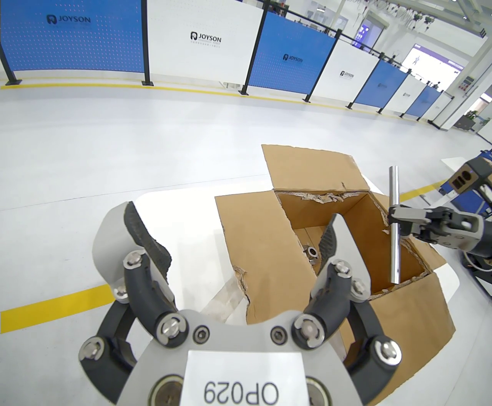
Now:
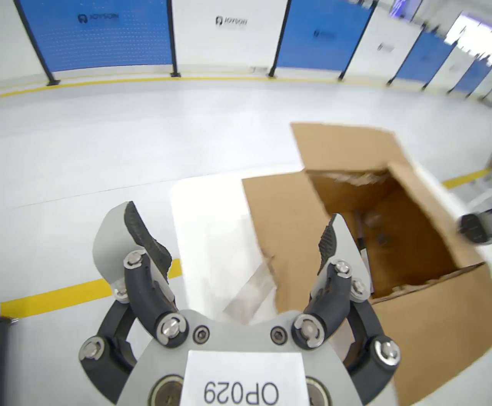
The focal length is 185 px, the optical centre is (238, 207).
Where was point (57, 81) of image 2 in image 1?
[18, 81]
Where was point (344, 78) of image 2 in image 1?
[310, 100]
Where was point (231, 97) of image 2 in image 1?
[204, 110]
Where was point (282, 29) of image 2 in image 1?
[255, 50]
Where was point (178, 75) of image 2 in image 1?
[150, 84]
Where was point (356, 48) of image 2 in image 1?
[320, 73]
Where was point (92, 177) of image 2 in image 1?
[50, 185]
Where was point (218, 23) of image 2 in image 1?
[193, 38]
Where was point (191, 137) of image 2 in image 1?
[162, 147]
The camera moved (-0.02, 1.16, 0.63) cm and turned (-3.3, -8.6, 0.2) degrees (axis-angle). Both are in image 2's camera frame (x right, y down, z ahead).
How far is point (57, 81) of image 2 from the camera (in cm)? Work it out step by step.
Same point in image 1: (18, 81)
Lens distortion: too large to triangulate
Estimated depth ≈ 194.8 cm
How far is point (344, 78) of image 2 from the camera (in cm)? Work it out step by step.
Same point in image 1: (310, 100)
Lens distortion: too large to triangulate
Estimated depth ≈ 310.6 cm
